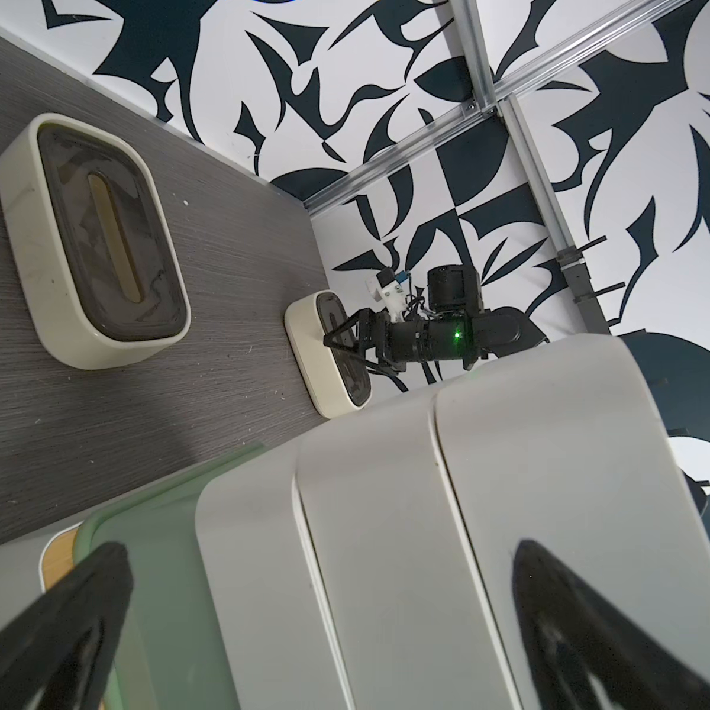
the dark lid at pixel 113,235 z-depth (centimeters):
35.1
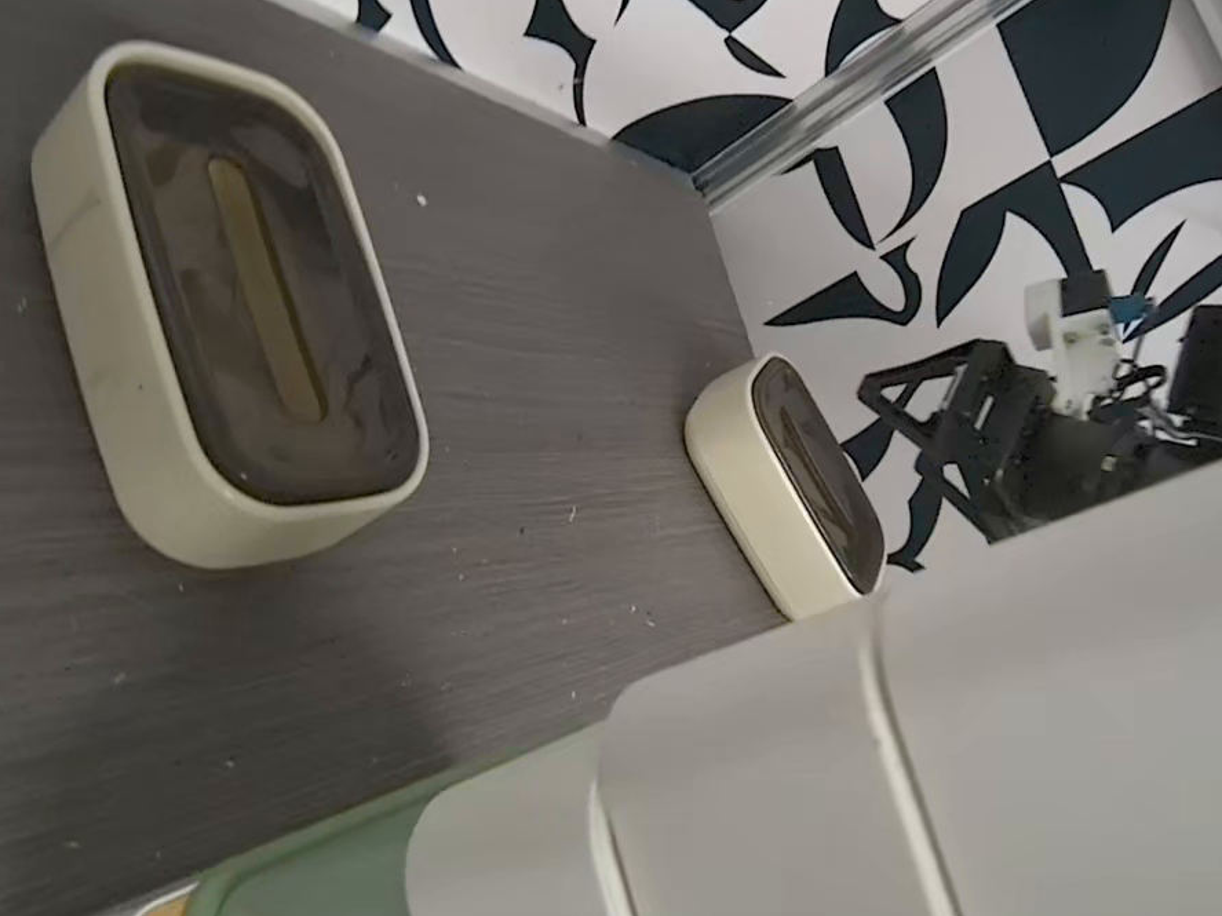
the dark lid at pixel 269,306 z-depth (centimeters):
38.6
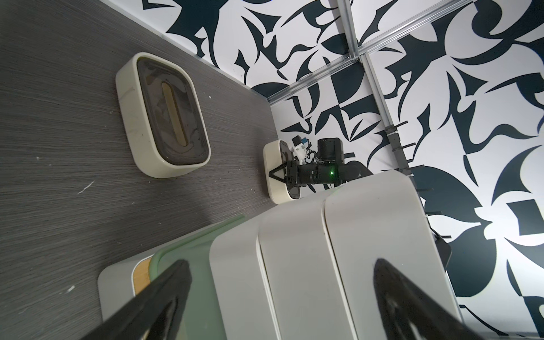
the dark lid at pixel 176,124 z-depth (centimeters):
34.2
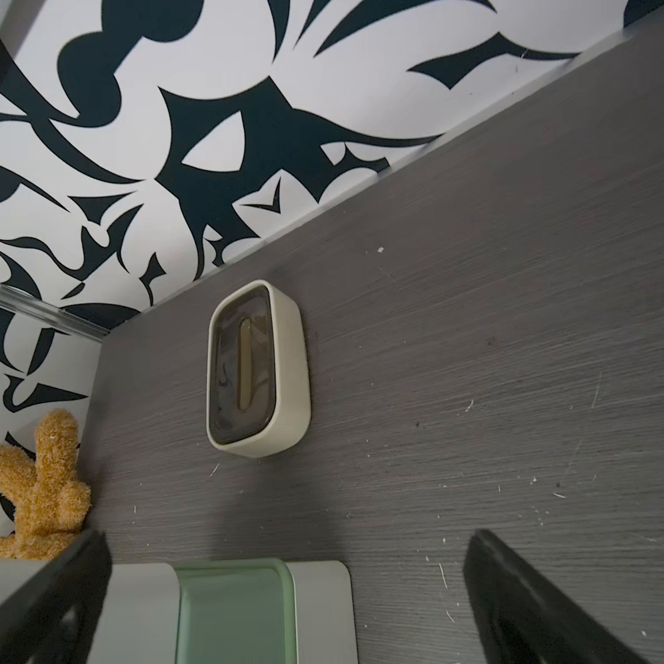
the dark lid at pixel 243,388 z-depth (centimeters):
44.5
